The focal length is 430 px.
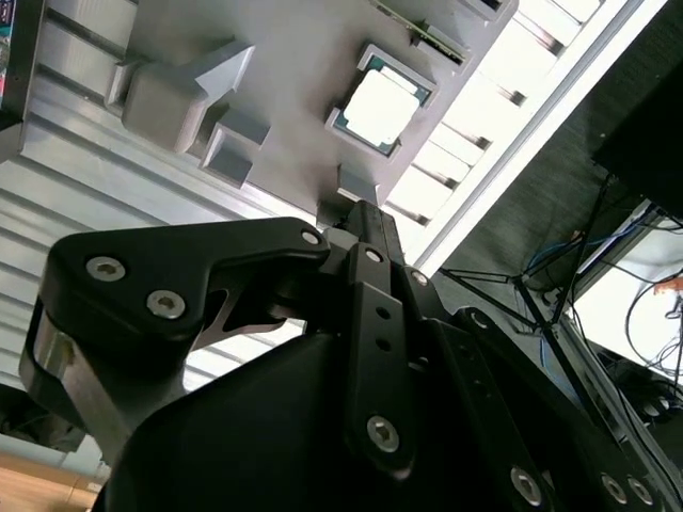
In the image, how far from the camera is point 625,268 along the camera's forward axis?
1.23m

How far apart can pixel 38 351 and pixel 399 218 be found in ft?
1.02

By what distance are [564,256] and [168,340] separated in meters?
1.44

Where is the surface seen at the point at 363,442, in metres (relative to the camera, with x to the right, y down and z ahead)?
(0.003, 0.027, 0.061)

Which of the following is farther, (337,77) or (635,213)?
(635,213)

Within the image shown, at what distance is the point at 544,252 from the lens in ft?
4.50

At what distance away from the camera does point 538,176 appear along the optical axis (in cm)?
123.6

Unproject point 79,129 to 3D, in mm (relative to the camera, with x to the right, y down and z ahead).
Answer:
(-203, -97, 327)

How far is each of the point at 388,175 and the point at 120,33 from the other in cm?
21.8

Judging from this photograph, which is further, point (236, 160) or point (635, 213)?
point (635, 213)

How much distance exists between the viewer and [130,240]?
8.2cm

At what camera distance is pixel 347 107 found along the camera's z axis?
0.30 m

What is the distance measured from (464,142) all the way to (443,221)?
0.07m

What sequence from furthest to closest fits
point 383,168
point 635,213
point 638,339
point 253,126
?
1. point 638,339
2. point 635,213
3. point 383,168
4. point 253,126

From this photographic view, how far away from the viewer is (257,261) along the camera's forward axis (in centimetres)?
9.7

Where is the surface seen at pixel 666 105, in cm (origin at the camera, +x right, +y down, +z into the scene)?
(81.4, -37.2, 104.3)

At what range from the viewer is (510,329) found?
154.6cm

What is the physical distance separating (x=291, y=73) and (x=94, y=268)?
261 millimetres

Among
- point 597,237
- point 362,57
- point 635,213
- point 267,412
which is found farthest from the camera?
point 597,237

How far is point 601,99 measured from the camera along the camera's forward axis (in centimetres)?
110.9

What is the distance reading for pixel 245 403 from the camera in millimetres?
65

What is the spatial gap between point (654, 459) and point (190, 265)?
117.8cm

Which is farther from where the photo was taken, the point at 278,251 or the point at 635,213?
the point at 635,213
